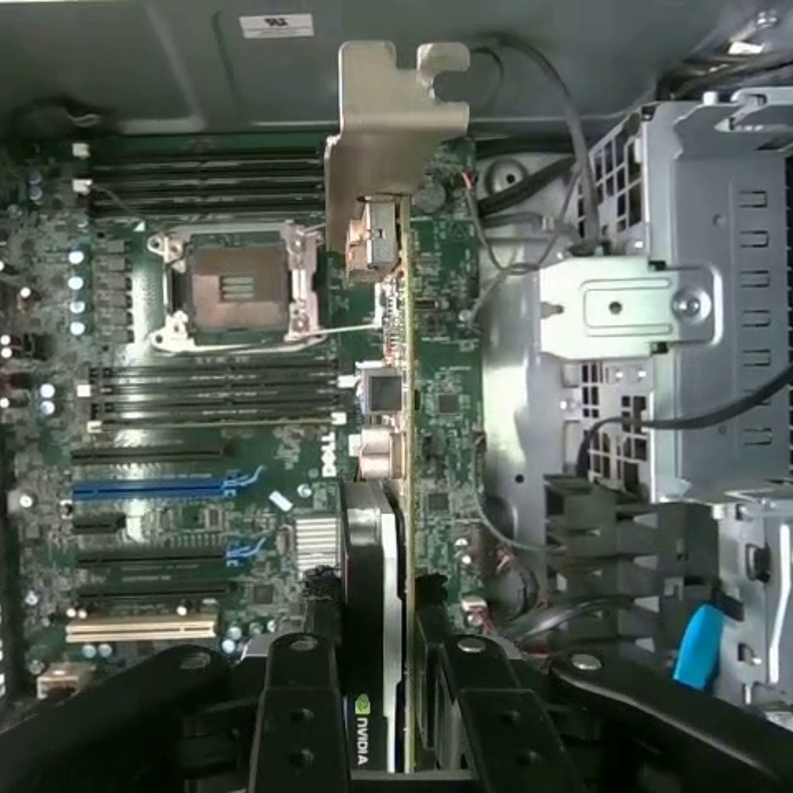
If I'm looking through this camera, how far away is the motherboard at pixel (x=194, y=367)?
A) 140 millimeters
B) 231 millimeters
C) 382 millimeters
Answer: C)
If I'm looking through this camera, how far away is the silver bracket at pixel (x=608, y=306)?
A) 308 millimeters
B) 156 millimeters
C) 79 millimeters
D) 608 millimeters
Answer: A)
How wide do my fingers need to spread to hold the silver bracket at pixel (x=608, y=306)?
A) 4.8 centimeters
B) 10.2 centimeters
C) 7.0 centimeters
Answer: A)
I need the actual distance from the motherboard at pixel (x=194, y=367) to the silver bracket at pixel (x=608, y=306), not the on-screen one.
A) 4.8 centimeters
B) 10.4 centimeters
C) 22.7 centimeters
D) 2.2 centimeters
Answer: C)
